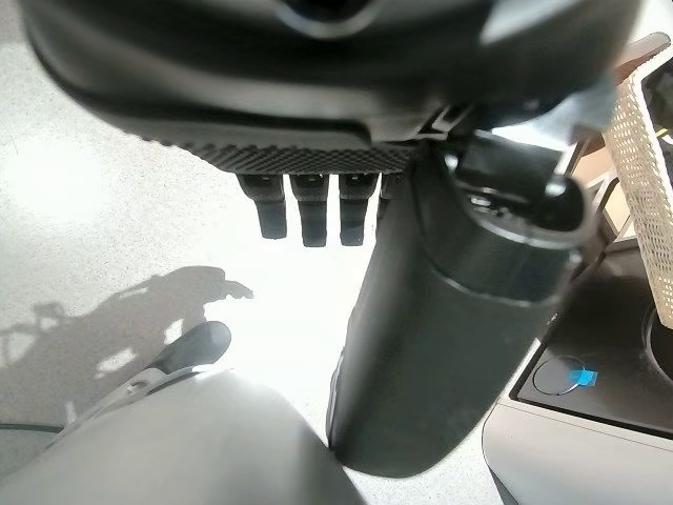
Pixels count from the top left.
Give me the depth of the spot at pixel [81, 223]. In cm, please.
~52.1 centimetres.

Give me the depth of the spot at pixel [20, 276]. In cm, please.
~49.7 centimetres.

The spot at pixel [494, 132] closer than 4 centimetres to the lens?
Nope.

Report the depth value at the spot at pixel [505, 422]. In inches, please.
~29.7 inches.

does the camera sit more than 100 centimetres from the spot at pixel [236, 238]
Nope.

